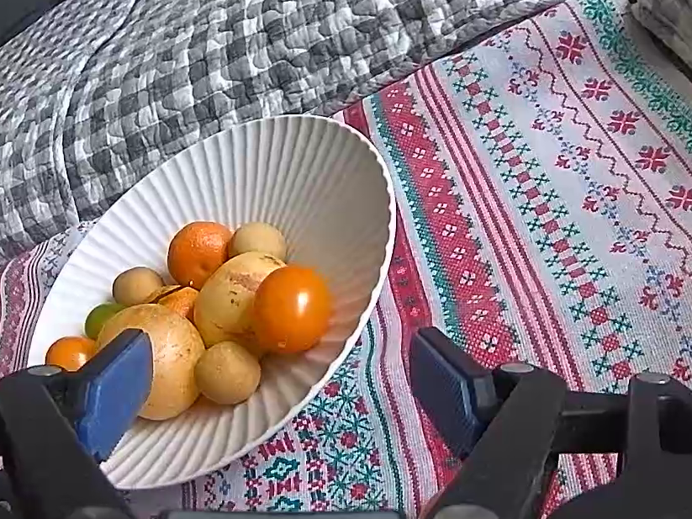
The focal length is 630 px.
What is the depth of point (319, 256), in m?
0.288
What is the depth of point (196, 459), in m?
0.219
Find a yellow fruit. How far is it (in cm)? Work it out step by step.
Pixel: (175, 342)
Edges: (129, 308), (188, 406)
Apparent size = √((188 − 129)² + (406 − 308)²) = 114 px
True size ≈ 4.8 cm
Depth = focal length × true size ÷ apparent size = 630 × 4.8 ÷ 114 = 26.5 cm
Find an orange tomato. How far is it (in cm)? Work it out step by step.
Pixel: (292, 304)
Edges: (292, 265), (292, 353)
Apparent size = 353 − 265 = 88 px
True size ≈ 3.4 cm
Depth = focal length × true size ÷ apparent size = 630 × 3.4 ÷ 88 = 24.3 cm
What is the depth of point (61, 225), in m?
0.455
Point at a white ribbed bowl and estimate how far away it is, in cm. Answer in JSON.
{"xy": [306, 175], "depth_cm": 31.7}
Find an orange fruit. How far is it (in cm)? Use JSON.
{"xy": [198, 247], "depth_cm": 30.7}
